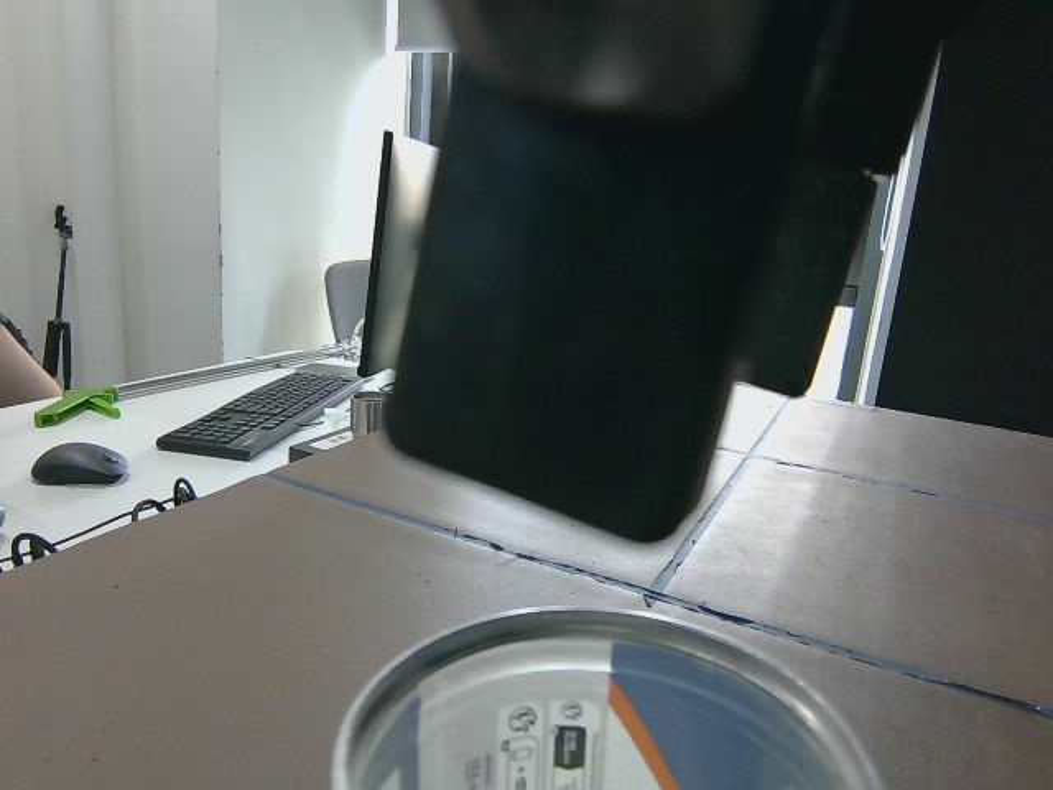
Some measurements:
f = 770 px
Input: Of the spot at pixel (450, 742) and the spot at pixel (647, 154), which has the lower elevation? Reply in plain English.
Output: The one that's lower is the spot at pixel (450, 742).
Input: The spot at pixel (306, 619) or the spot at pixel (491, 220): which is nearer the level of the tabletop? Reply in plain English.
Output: Of the spot at pixel (306, 619) and the spot at pixel (491, 220), the spot at pixel (306, 619) is lower.
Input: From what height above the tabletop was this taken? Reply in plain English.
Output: The camera is 28.5 cm above the tabletop.
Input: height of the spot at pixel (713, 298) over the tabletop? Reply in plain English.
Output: Measured up from the tabletop, the spot at pixel (713, 298) is at 27.5 cm.
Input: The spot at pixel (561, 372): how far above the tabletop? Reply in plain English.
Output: The spot at pixel (561, 372) is 26.2 cm above the tabletop.
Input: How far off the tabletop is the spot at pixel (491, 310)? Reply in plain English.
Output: Measured up from the tabletop, the spot at pixel (491, 310) is at 26.9 cm.
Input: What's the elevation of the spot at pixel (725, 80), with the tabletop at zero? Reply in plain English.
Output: Relative to the tabletop, the height of the spot at pixel (725, 80) is 29.9 cm.
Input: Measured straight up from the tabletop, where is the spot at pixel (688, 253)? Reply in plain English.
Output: Measured up from the tabletop, the spot at pixel (688, 253) is at 28.0 cm.
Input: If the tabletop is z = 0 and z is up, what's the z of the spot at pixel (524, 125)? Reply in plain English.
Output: Measured up from the tabletop, the spot at pixel (524, 125) is at 29.3 cm.
